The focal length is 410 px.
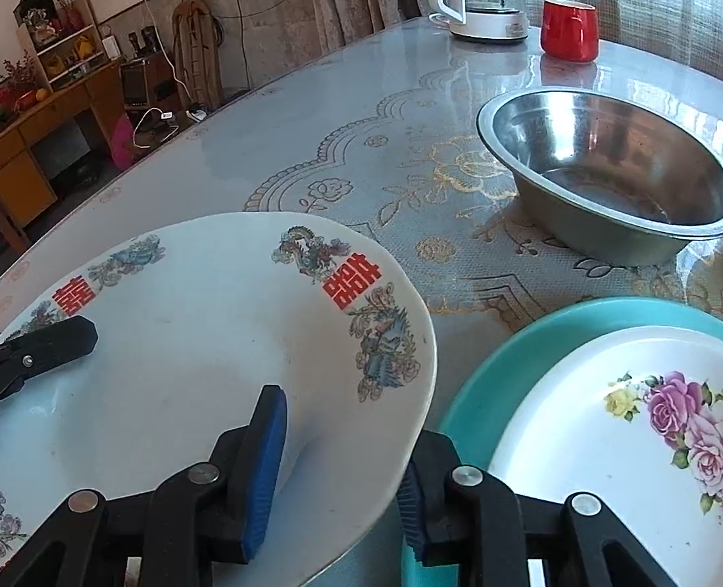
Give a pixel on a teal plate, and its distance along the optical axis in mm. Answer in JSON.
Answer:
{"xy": [475, 396], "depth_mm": 145}

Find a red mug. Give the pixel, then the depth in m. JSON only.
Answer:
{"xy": [570, 28], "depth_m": 0.413}

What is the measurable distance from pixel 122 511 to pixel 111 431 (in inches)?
3.84

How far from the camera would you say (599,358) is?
5.09 inches

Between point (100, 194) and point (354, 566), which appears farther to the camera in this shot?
point (100, 194)

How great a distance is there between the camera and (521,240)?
0.220 metres

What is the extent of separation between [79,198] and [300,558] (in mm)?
2795

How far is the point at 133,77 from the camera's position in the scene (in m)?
1.765

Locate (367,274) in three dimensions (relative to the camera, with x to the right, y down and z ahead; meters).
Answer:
(0.002, -0.007, 0.144)

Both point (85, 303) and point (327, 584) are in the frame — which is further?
point (85, 303)

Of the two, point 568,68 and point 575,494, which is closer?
point 575,494

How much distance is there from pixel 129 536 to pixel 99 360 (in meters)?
0.133

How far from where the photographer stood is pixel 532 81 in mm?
399

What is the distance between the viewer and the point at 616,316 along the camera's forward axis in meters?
0.161

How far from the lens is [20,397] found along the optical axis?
13.3cm

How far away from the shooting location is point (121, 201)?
329 mm

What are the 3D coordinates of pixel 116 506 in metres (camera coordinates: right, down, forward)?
(-0.050, 0.045, 0.064)

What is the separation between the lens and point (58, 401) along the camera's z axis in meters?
0.144

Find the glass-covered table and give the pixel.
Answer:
[343, 146]

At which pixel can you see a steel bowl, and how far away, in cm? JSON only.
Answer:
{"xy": [606, 160], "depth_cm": 23.7}

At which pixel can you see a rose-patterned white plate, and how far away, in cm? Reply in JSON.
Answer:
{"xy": [639, 455], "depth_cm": 11.9}

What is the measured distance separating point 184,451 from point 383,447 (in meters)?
0.086
